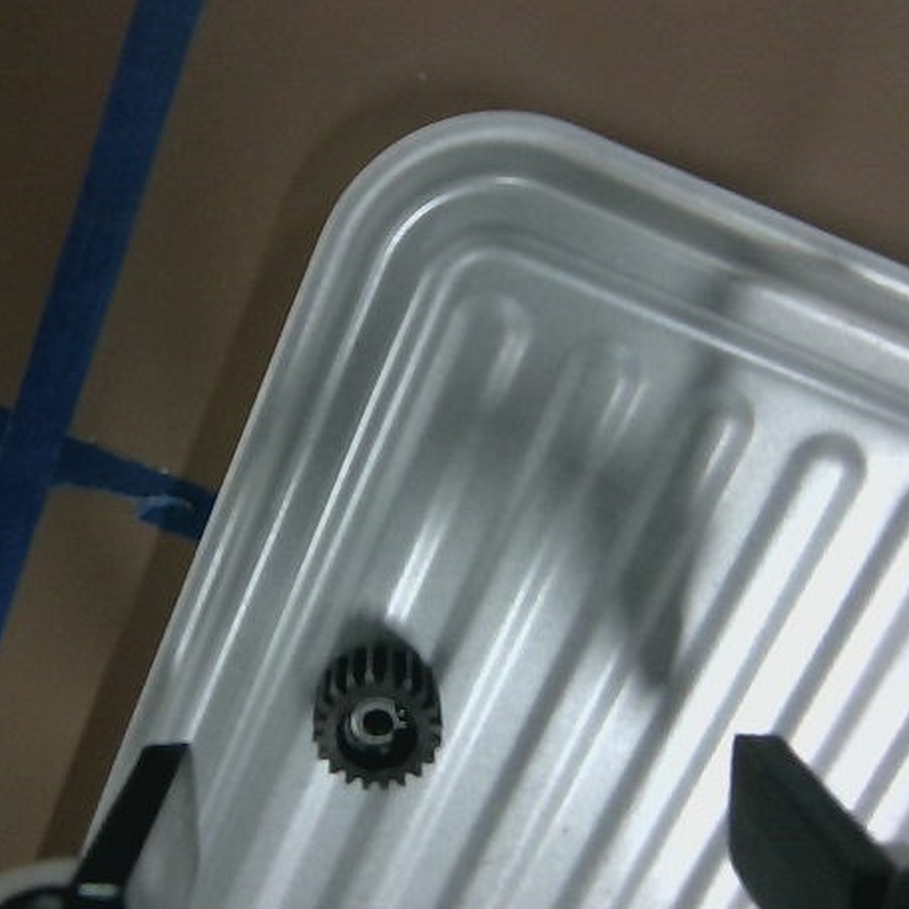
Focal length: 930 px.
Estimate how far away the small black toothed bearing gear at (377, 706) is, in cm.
14.4
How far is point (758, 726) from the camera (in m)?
0.158
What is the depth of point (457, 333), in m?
0.148
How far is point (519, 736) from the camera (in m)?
0.160
